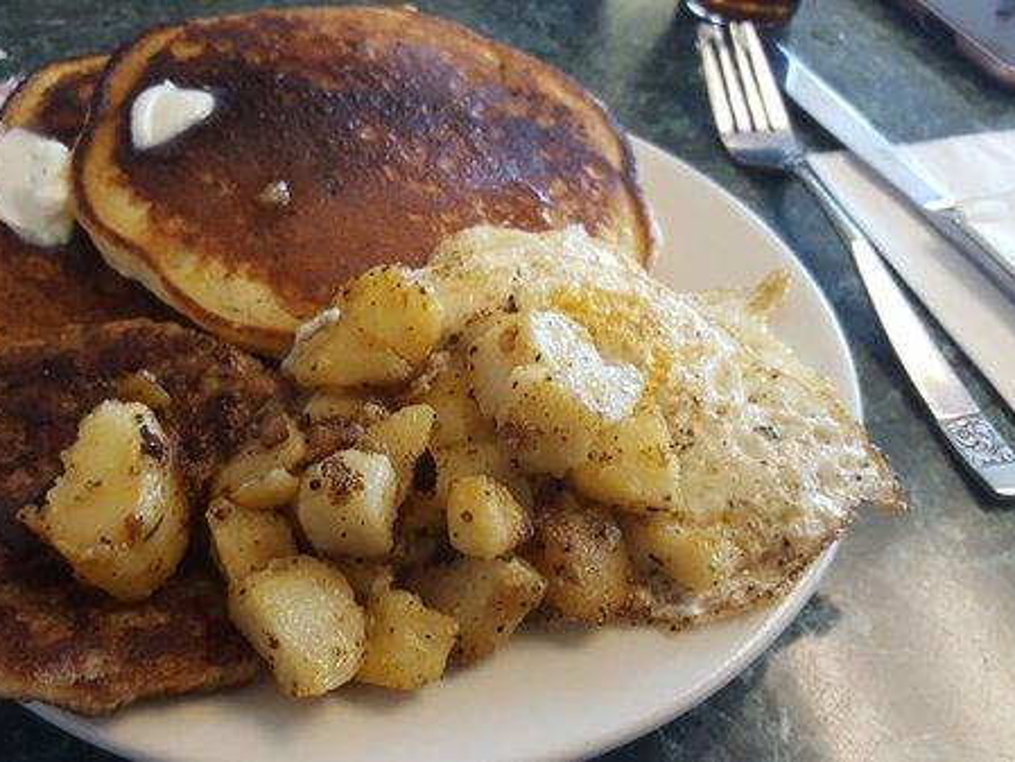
<question>Quick check: width of the fried potato cube @ 116,503?</question>
<answer>Approximately 3.3 centimeters</answer>
